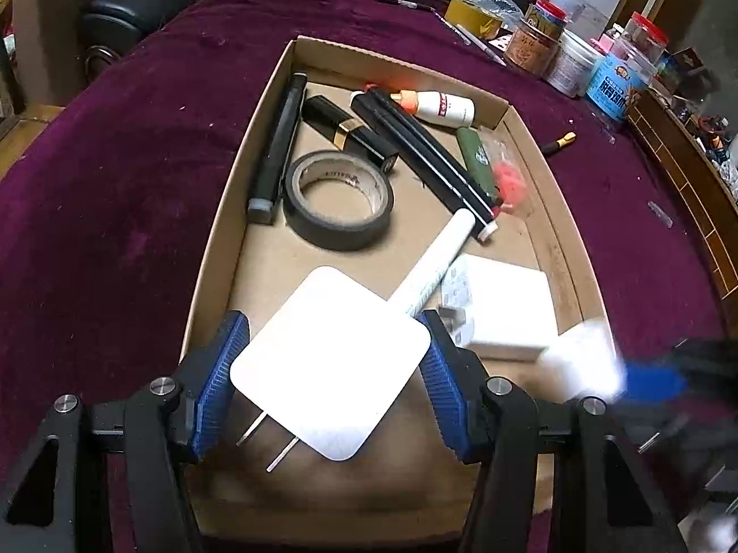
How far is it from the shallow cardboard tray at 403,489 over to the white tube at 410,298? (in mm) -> It's about 85 mm.
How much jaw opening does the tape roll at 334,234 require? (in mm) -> Somewhere near 53 mm.
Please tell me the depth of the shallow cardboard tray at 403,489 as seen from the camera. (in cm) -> 11.0 cm from the camera.
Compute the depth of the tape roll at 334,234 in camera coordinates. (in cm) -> The tape roll at 334,234 sits about 16.2 cm away.
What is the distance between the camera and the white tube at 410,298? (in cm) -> I'd estimate 14.9 cm.
